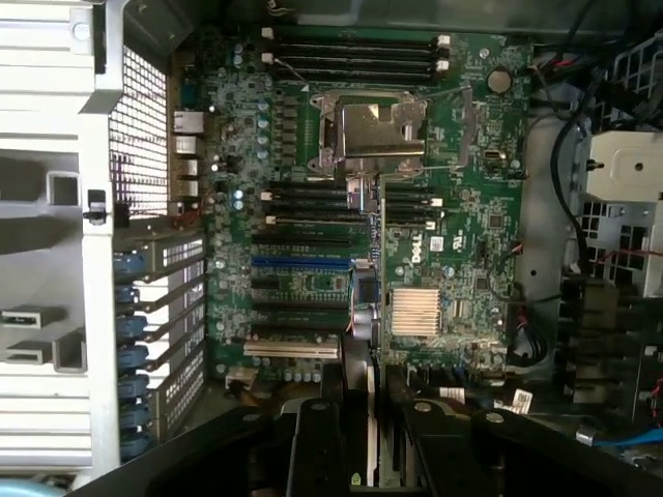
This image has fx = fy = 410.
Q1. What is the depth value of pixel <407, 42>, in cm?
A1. 34.5 centimeters

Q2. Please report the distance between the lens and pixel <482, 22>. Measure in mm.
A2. 330 millimeters

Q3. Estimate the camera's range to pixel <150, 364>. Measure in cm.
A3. 27.2 centimeters

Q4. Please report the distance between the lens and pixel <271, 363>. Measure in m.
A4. 0.384 meters

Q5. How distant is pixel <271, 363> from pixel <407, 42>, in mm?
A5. 311 millimeters

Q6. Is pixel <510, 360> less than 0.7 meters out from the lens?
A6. Yep

